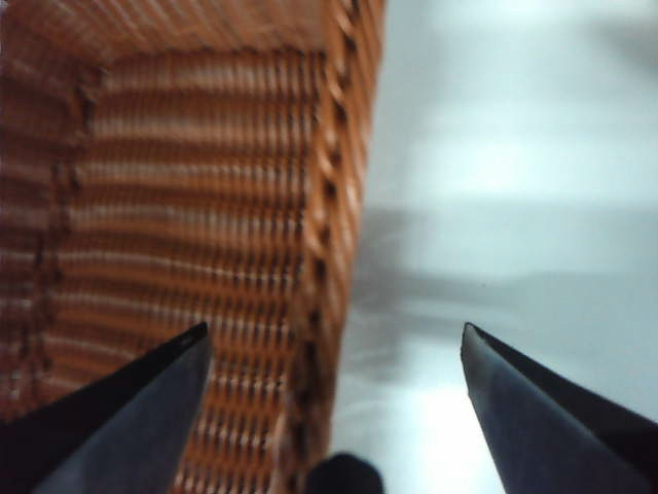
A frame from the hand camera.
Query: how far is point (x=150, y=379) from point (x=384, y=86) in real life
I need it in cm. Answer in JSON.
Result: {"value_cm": 14.7}
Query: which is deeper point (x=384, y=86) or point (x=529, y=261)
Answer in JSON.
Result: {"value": "point (x=384, y=86)"}
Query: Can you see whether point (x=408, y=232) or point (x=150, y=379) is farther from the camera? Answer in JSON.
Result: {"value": "point (x=408, y=232)"}
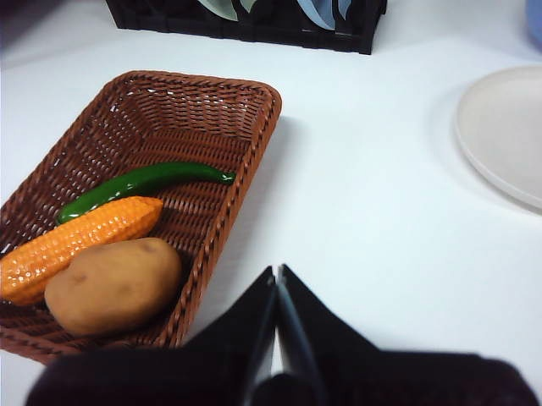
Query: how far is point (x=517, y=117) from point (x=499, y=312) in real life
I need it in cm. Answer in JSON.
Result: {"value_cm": 22.7}
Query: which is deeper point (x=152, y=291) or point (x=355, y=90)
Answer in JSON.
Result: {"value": "point (x=355, y=90)"}
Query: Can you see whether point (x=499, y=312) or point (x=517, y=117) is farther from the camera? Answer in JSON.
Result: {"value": "point (x=517, y=117)"}
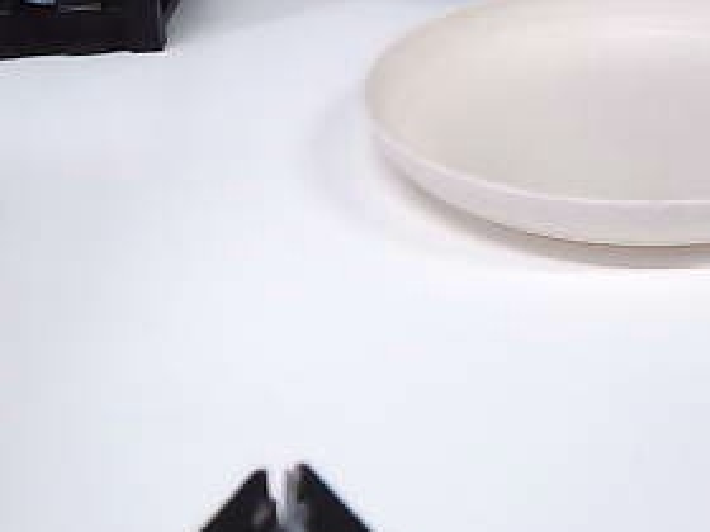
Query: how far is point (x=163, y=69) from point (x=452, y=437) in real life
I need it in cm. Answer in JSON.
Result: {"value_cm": 30.6}
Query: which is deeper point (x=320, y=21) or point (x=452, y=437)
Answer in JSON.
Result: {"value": "point (x=320, y=21)"}
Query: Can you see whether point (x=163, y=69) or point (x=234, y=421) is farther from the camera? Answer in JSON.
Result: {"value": "point (x=163, y=69)"}
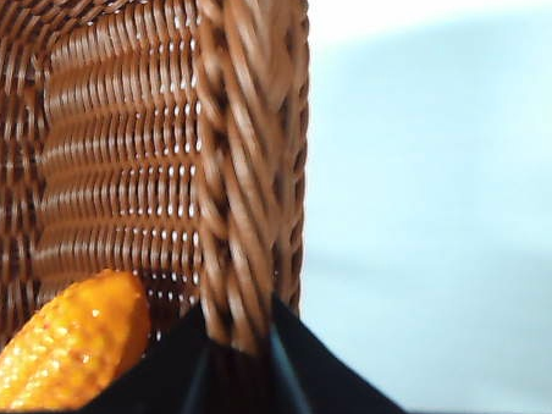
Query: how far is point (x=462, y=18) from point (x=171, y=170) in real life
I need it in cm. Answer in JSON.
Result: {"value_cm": 24.7}
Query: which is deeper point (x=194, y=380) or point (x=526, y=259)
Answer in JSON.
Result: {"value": "point (x=526, y=259)"}
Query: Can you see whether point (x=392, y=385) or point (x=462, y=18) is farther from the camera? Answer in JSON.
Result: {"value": "point (x=462, y=18)"}
